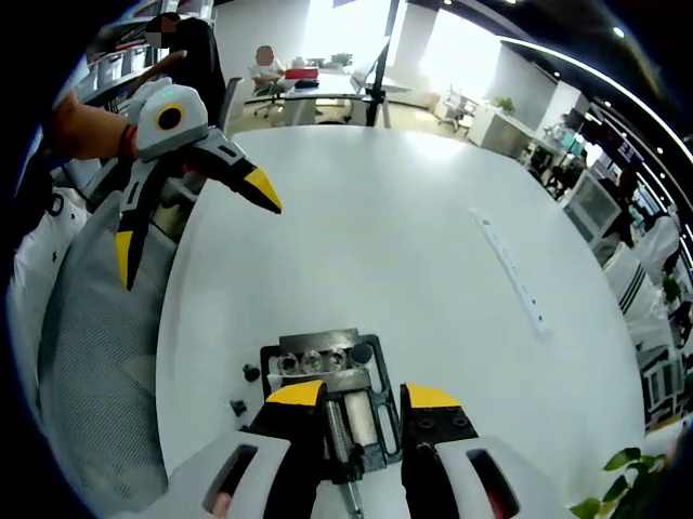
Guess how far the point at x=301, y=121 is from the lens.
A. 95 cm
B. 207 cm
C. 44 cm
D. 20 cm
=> B. 207 cm
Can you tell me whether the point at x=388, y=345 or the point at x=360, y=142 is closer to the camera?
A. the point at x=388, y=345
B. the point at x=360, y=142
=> A. the point at x=388, y=345
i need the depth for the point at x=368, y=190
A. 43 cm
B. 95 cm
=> A. 43 cm
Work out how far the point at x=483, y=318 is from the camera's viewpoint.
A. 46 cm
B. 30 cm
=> B. 30 cm
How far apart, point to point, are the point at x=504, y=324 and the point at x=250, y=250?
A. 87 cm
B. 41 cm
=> B. 41 cm
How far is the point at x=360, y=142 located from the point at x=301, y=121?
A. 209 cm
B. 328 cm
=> A. 209 cm
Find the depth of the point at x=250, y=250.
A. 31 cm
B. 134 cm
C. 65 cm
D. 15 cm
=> A. 31 cm
